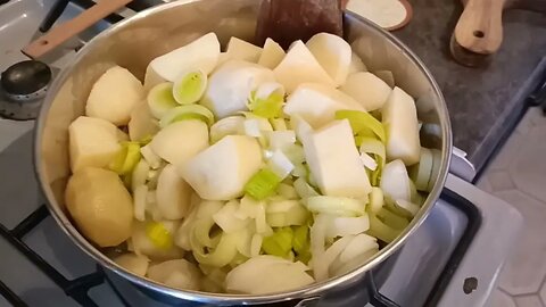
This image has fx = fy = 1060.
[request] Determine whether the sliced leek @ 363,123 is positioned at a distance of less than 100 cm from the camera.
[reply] Yes.
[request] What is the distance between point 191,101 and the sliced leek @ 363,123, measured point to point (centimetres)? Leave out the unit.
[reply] 11.5
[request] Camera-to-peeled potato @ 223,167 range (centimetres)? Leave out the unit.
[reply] 64.3
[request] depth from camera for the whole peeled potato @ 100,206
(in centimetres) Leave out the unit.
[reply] 64.6
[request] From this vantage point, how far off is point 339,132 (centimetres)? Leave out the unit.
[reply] 64.6
